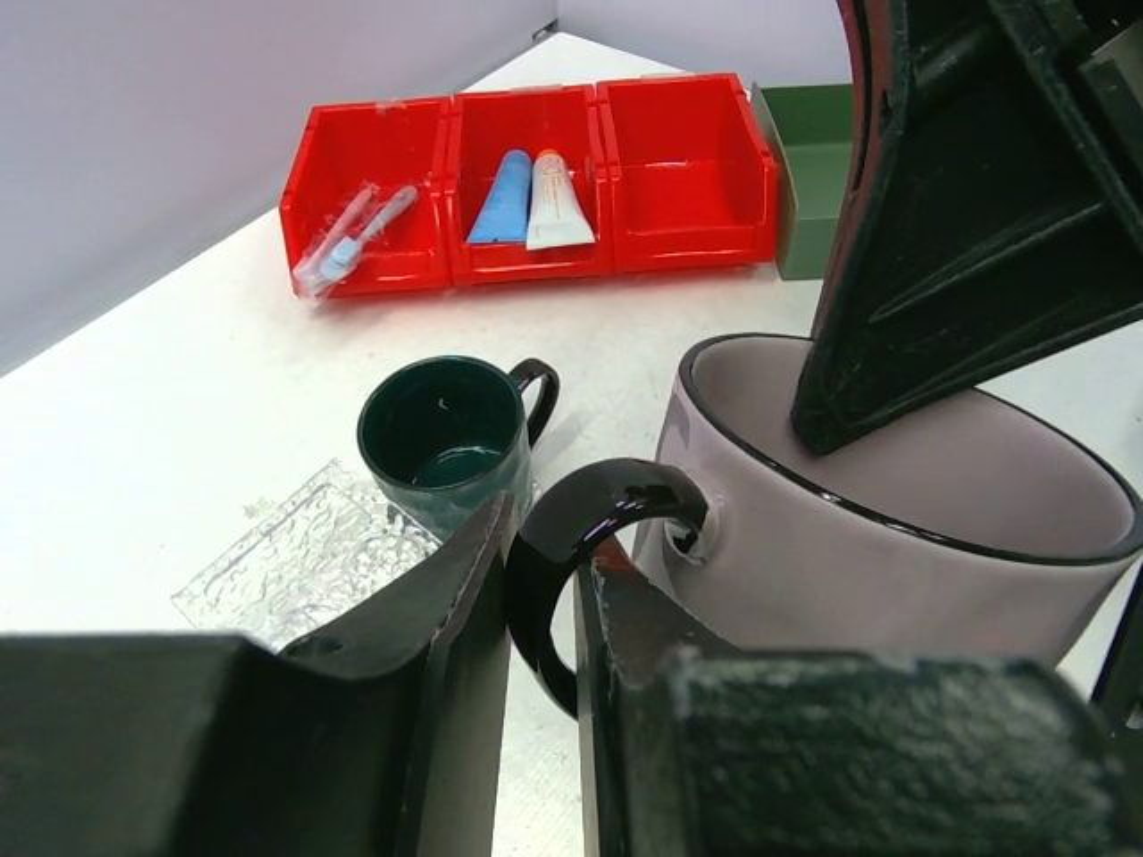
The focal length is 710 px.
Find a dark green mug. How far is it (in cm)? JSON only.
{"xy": [443, 438], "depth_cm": 43.4}
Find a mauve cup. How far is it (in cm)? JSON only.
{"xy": [858, 572], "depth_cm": 10.9}
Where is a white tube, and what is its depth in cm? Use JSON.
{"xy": [558, 200], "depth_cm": 53.7}
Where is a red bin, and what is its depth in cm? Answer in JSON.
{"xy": [536, 100], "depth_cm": 58.8}
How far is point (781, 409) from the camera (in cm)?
18.0
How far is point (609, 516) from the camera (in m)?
0.113
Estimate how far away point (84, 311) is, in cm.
57.7
